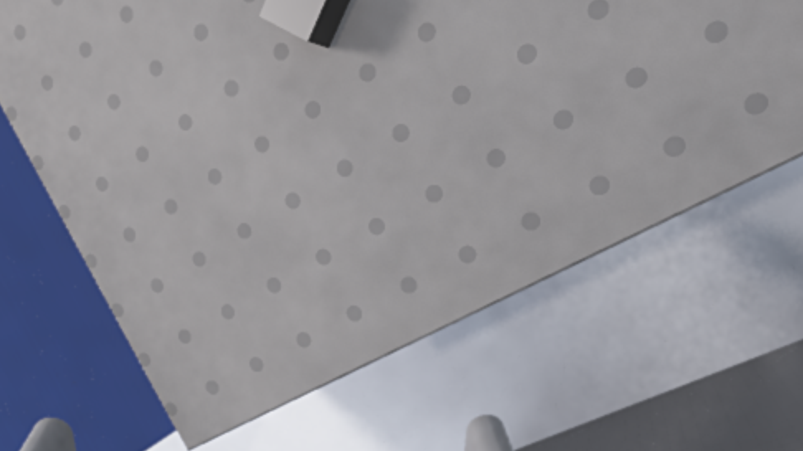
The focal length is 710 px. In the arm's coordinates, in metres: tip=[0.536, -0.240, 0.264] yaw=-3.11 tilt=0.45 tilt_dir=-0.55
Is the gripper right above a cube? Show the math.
Cube: pixel (304, 4)
Spot straight below the gripper: (504, 236)
Offset right in the image ≈ -0.107 m
Offset up in the image ≈ 0.126 m
Image right, in the arm's axes = (cos(yaw), sin(yaw)) = (cos(-3.11), sin(-3.11)) = (-1.000, -0.032)
Image up, in the arm's axes = (-sin(yaw), cos(yaw)) = (0.032, -1.000)
Move = offset right × image right + offset up × image up = -0.107 × (-1.000, -0.032) + 0.126 × (0.032, -1.000) = (0.111, -0.123) m
Target = tip + move = (0.536, -0.240) + (0.111, -0.123) = (0.647, -0.363) m
Length of the move = √(0.111² + (-0.123)²) = 0.166 m
Lined up (within 0.02 m)? 0.166 ≥ 0.02, so no
